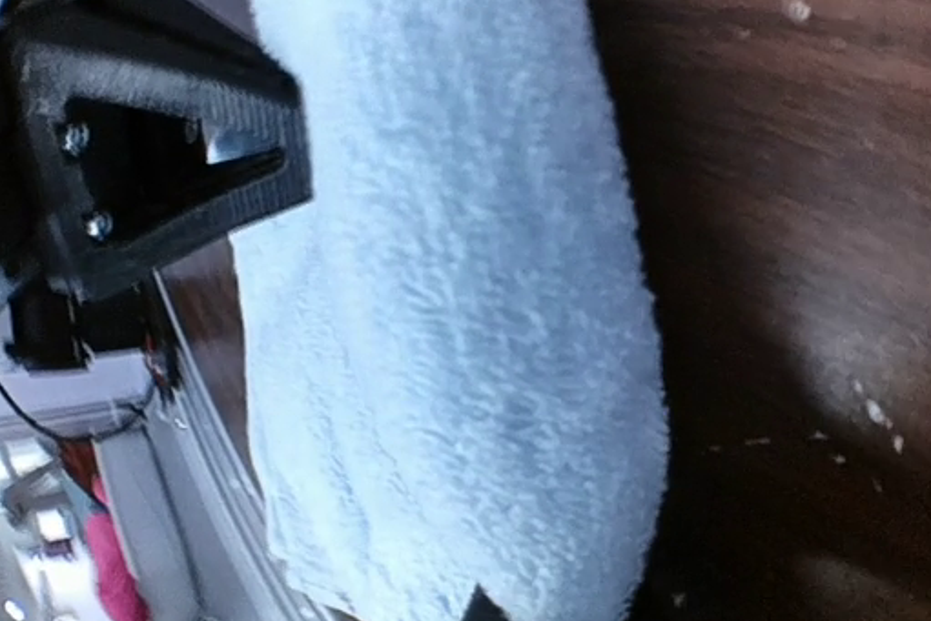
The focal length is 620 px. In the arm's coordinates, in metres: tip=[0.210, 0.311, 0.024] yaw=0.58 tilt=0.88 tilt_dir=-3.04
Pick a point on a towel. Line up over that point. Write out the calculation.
Towel: at (460, 417)
Spot straight below the gripper: (614, 541)
Offset right in the picture: about 0.007 m, after correcting for the viewing angle (in raw pixels, the point is left of the landing spot)
Offset up in the picture: about 0.035 m
Picture right, in the arm's axes = (cos(yaw), sin(yaw)) = (cos(0.58), sin(0.58)) = (0.836, 0.548)
Picture up, in the arm's axes = (-sin(yaw), cos(yaw)) = (-0.548, 0.836)
Move = offset right * picture right + offset up * picture up = 0.007 * (0.836, 0.548) + 0.035 * (-0.548, 0.836) = (-0.013, 0.033) m
Target = tip + move = (0.210, 0.311) + (-0.013, 0.033) = (0.197, 0.344) m
Distance to move = sqrt((-0.013)^2 + 0.033^2) = 0.035 m
Lined up before the move (within 0.02 m)? 0.035 >= 0.02, so no
